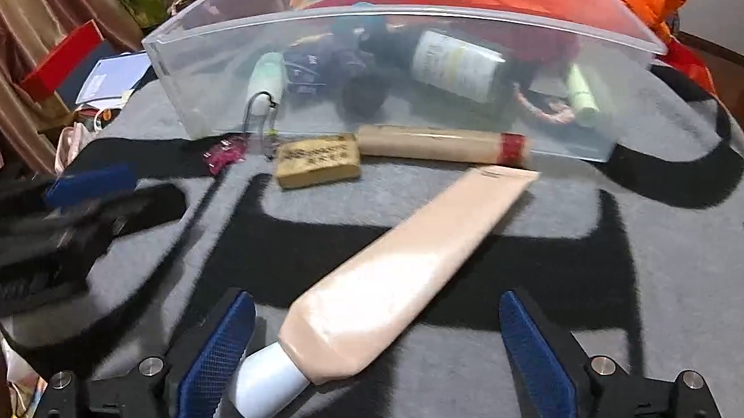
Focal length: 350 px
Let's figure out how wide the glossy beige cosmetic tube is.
3.1 centimetres

